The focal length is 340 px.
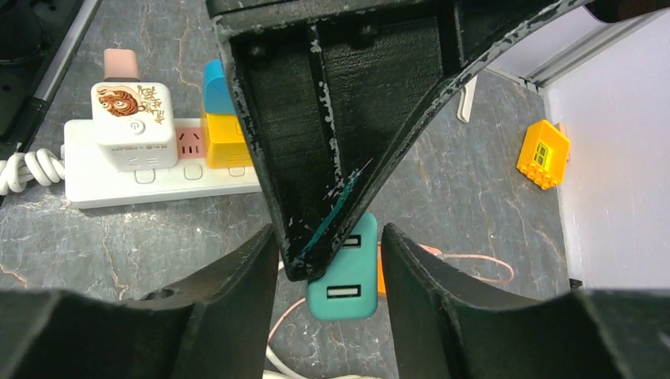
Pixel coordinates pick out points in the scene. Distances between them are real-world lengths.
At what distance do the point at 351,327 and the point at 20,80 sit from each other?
40.6 cm

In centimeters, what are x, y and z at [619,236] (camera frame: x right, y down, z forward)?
(42.4, 6.8, 50.1)

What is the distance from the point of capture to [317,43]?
88 mm

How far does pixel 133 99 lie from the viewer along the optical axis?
27.2 cm

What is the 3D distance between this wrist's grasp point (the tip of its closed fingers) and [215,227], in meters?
0.24

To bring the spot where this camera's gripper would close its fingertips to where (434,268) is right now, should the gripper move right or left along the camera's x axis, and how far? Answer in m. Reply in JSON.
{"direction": "right", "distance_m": 0.029}

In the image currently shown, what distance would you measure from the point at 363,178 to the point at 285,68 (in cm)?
4.0

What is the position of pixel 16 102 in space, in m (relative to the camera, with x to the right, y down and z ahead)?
(-0.290, -0.081, 0.310)

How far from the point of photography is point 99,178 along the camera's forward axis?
0.984 feet

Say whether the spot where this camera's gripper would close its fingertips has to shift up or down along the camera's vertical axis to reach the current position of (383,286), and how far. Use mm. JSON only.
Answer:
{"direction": "down", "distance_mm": 82}

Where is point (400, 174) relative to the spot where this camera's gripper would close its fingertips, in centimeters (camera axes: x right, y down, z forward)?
(9.3, -3.9, 31.2)

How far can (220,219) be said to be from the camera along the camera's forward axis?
356mm

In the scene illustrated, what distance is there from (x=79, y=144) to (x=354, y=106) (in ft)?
1.01

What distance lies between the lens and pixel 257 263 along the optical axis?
10.1cm

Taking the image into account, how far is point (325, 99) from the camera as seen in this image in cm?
9.6

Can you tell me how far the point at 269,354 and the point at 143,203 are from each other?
0.19m

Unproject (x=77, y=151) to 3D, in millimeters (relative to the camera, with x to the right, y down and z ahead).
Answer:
(-227, -35, 299)

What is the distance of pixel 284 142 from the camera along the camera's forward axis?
0.329 feet

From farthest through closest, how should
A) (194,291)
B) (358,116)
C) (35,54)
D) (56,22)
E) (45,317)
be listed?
(56,22), (35,54), (358,116), (194,291), (45,317)

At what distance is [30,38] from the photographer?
1.029 feet

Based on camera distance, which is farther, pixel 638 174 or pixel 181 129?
pixel 638 174

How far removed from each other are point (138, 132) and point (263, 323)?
8.81 inches

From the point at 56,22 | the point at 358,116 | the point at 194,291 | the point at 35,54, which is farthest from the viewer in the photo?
the point at 56,22

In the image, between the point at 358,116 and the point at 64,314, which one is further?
the point at 358,116

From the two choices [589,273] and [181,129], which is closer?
[181,129]

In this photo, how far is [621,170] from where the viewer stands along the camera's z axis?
20.50 inches

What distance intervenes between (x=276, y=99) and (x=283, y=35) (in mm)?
17
